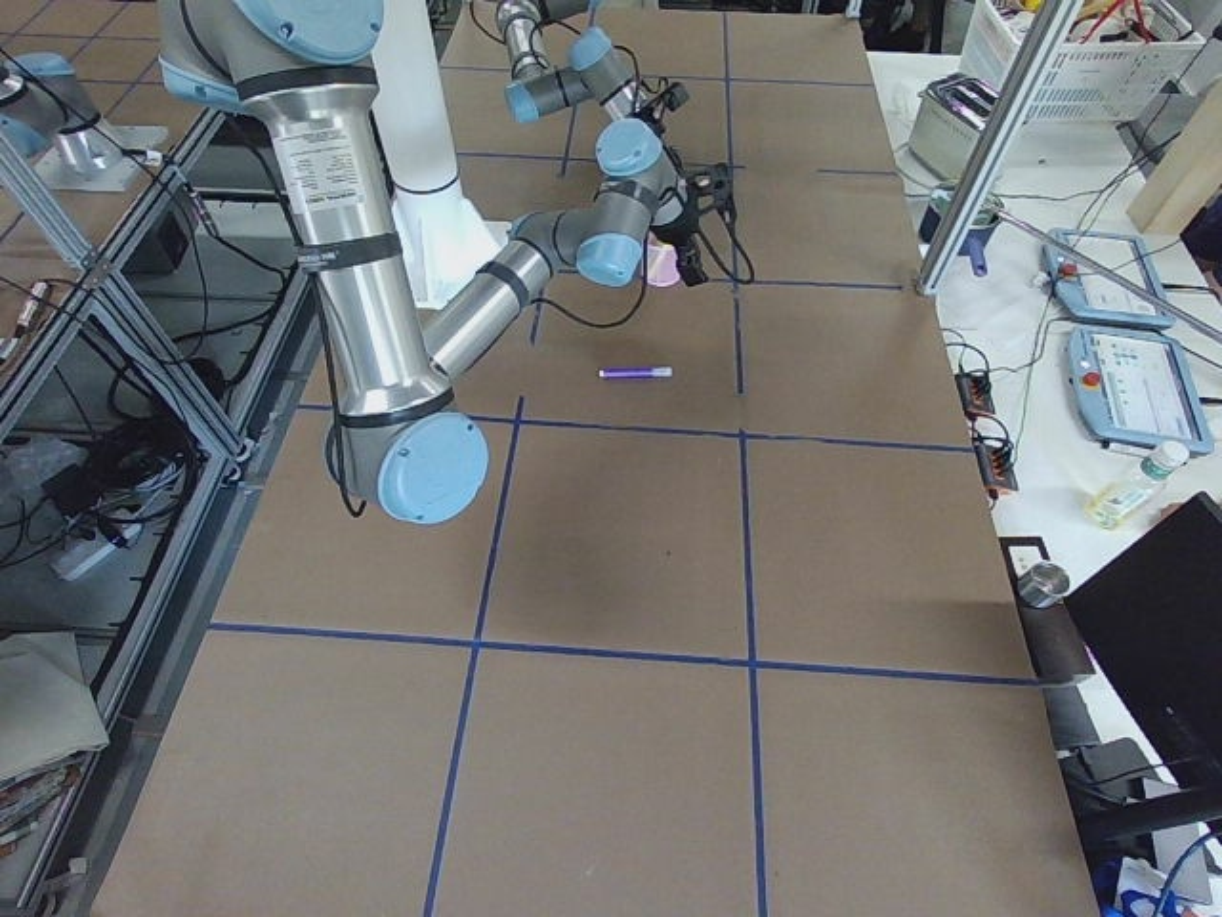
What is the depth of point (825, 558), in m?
1.102
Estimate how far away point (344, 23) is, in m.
0.558
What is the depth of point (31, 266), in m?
1.524
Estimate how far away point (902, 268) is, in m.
1.490
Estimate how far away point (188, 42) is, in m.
0.616
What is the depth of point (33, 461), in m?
2.015
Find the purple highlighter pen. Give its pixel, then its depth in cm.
(648, 373), 131.8 cm
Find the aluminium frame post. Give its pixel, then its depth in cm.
(1009, 130), 113.4 cm
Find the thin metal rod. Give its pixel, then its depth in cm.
(1190, 321), 149.3 cm
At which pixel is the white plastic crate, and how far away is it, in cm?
(1112, 60), 184.3 cm
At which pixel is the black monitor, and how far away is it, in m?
(1152, 610), 0.849 m
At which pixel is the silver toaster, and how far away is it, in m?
(951, 113), 1.746 m
